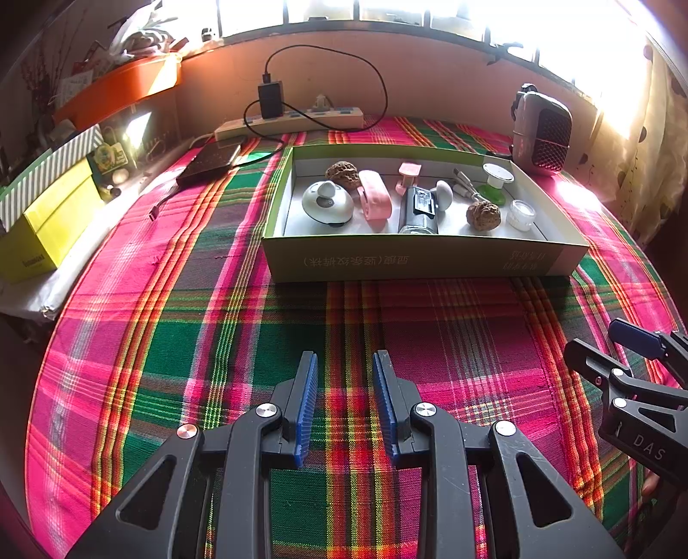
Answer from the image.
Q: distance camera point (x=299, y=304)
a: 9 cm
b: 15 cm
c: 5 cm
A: b
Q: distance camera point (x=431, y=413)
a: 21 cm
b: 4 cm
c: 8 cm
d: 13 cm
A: c
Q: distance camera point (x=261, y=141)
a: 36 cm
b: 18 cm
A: a
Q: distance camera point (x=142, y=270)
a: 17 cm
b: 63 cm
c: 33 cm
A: a
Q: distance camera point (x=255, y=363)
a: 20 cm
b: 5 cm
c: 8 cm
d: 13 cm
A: d
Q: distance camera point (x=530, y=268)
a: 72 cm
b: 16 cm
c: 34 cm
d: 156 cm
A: b
